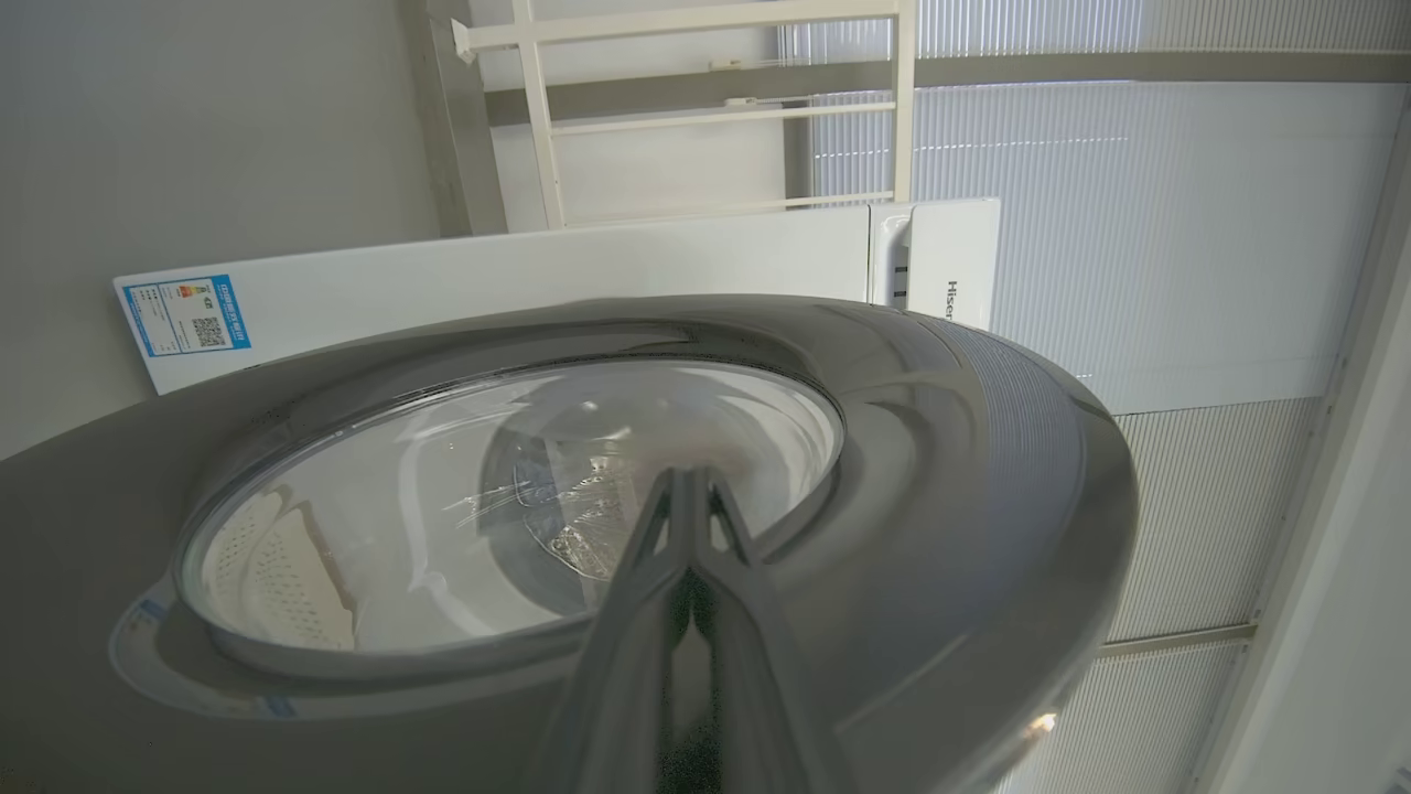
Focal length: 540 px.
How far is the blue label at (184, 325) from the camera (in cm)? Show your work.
True size: about 6.8 cm
Edge pixels: (180, 279), (188, 353)
Size in the image = sqrt((188 - 180)^2 + (353 - 279)^2) = 74 px
Depth = focal length * true size / size in the image = 540 * 6.8 / 74 = 49.6 cm
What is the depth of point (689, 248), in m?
0.450
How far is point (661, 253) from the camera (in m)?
0.448
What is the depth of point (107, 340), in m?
0.472
